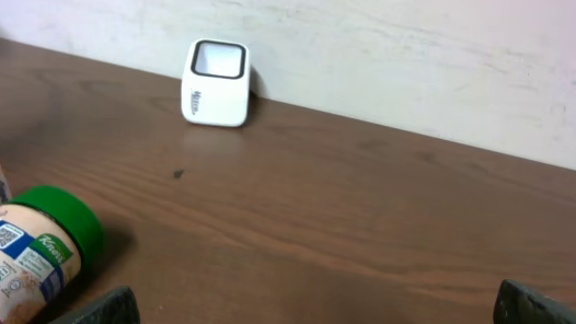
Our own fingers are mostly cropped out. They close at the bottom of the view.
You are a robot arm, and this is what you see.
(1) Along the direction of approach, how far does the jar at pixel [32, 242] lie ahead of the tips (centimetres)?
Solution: 10.4 centimetres
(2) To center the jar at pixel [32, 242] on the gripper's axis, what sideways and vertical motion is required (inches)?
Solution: 6.6 inches left / 1.8 inches down
